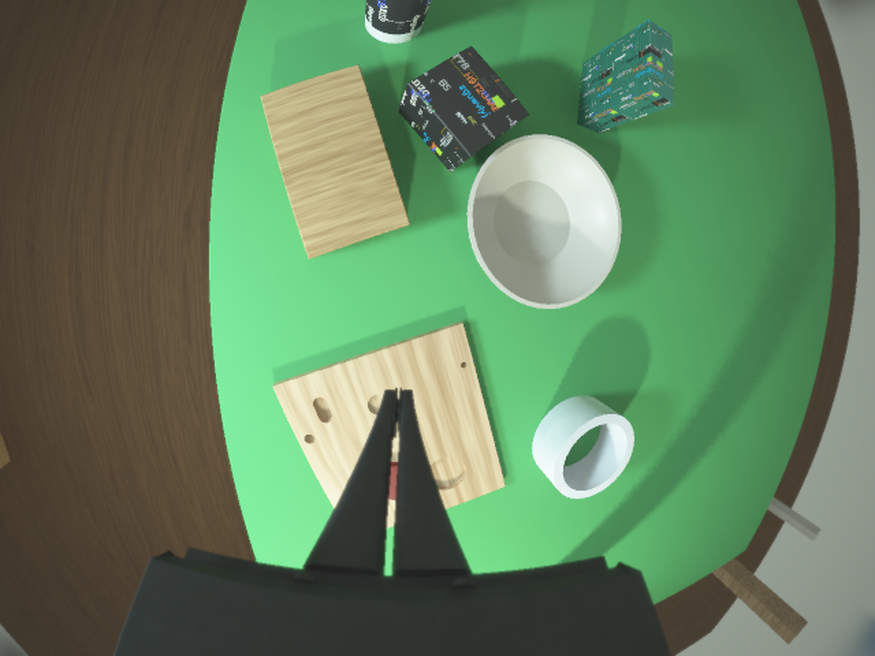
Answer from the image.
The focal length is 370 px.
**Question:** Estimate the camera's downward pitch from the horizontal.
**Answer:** Roughly 73°.

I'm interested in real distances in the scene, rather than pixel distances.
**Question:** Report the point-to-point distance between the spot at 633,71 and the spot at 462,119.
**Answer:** Roughly 14.8 cm.

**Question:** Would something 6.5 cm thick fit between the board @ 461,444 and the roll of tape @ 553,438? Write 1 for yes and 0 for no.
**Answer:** 0

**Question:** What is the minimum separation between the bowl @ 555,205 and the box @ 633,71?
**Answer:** Roughly 4.3 cm.

